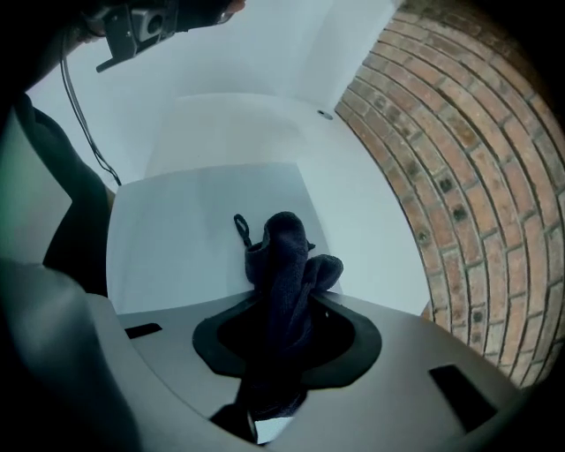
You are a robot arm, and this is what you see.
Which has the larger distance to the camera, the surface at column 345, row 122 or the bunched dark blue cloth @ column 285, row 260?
The surface at column 345, row 122.
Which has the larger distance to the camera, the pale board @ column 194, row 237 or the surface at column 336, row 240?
The surface at column 336, row 240.
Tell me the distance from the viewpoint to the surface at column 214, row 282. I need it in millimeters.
101 millimeters.
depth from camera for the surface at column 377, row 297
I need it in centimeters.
20.1 centimeters.
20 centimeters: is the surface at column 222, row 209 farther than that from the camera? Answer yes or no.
No.
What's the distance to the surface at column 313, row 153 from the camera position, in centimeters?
28.8 centimeters.
